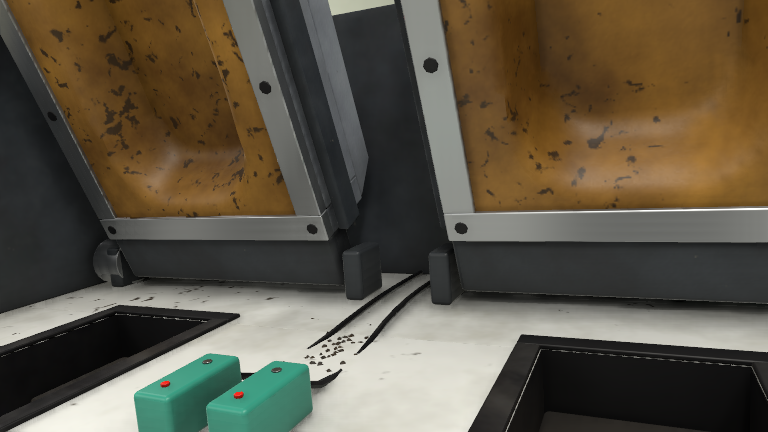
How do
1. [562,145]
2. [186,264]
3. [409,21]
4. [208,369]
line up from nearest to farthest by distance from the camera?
[208,369], [409,21], [562,145], [186,264]

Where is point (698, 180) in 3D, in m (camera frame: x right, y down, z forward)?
(0.222, -0.025, 0.392)

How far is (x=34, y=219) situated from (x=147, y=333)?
8.52 inches

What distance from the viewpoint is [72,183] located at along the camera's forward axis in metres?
0.68

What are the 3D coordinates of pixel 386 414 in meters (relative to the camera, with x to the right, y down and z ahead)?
(0.001, 0.112, 0.315)

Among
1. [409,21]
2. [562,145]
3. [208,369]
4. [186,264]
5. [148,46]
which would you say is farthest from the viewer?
[186,264]

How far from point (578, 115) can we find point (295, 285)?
0.35 m

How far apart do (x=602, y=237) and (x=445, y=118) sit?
153 millimetres

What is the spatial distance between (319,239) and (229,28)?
20.5cm

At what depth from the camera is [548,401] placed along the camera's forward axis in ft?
1.29

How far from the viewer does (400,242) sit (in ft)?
2.10

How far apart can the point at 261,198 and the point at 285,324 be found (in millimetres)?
128

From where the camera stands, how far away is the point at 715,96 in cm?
40.8

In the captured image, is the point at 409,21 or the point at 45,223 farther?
the point at 45,223

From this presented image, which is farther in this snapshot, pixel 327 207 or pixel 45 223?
pixel 45 223

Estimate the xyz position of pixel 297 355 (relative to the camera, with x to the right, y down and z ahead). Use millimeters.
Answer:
(-65, 104, 415)

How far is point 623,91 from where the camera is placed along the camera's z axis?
0.43 meters

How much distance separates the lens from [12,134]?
24.16 inches

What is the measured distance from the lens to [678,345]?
380 mm

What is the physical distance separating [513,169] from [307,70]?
0.641 ft

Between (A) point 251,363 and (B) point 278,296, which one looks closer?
(A) point 251,363

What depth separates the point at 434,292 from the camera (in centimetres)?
51.1

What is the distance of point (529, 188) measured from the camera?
43.6 centimetres
